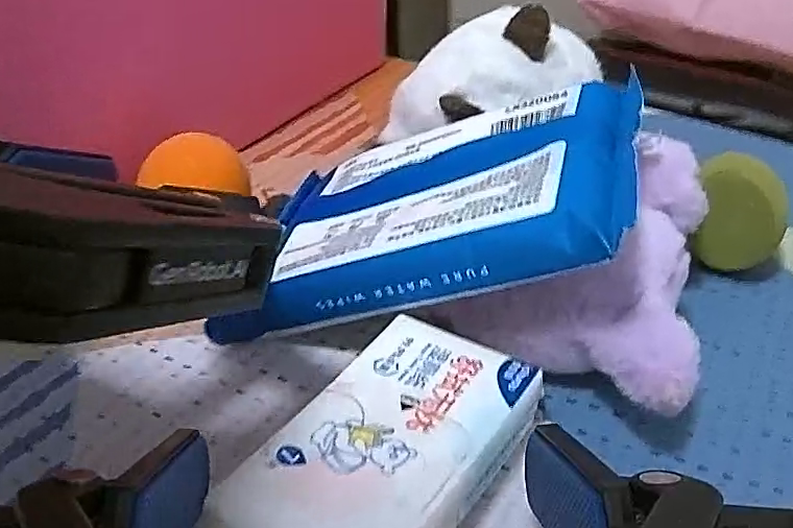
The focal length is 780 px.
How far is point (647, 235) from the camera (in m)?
0.200
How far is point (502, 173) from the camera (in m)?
0.201
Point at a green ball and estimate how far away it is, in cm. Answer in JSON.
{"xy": [743, 213], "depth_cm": 23.7}
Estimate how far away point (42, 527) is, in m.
0.079
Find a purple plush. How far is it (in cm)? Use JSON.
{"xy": [616, 315], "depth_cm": 18.7}
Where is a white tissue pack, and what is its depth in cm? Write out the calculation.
Pixel: (407, 432)
Edges: (302, 408), (460, 525)
Span in pixels = √((460 - 302)² + (525 - 408)²) = 197 px
Real span ≈ 4.4 cm
Depth = focal length × real span / span in pixels = 780 × 4.4 / 197 = 17.4 cm
